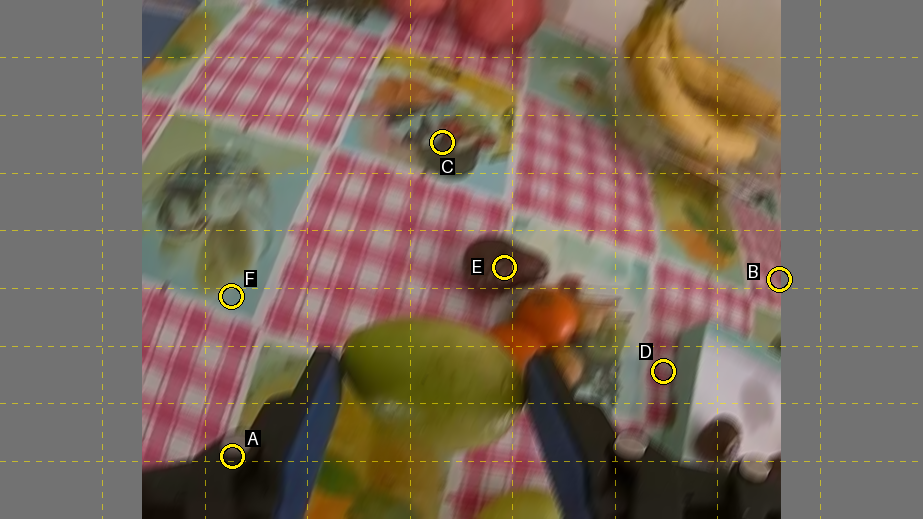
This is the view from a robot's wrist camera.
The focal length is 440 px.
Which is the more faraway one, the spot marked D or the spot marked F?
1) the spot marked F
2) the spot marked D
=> 2
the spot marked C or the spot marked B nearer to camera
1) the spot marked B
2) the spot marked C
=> 2
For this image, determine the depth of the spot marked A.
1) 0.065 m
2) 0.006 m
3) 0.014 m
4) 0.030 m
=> 1
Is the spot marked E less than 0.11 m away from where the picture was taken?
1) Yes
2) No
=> 2
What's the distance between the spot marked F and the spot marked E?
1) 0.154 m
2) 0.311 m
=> 1
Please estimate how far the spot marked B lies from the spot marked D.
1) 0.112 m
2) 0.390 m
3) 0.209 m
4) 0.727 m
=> 3
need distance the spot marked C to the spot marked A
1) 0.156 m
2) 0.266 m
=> 2
